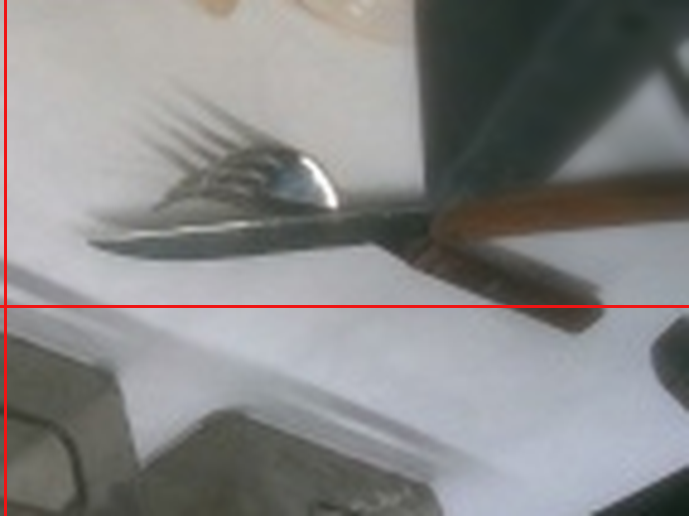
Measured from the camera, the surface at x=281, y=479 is 0.385 m away.
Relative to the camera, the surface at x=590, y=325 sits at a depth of 0.404 m.
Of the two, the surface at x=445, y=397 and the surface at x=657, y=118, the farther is the surface at x=445, y=397.
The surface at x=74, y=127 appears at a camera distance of 0.257 m.
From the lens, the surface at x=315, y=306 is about 0.353 m away.
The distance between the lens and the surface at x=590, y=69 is 0.077 m.
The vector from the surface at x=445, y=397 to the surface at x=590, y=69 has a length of 0.362 m.
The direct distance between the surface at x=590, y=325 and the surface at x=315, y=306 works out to 0.111 m.
